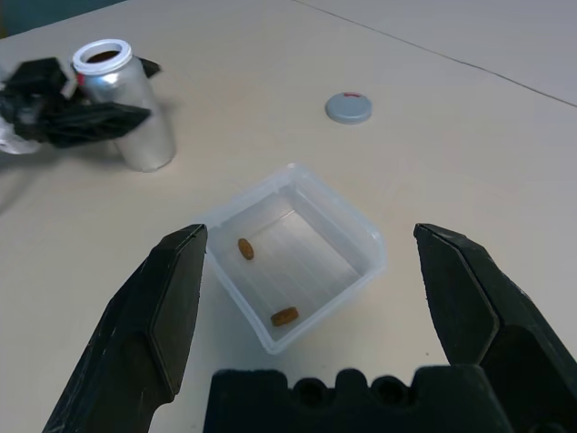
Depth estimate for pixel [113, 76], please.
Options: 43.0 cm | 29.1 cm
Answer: 29.1 cm
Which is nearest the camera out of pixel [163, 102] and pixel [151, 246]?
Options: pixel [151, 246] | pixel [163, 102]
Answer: pixel [151, 246]
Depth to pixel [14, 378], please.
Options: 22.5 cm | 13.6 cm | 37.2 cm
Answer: 22.5 cm
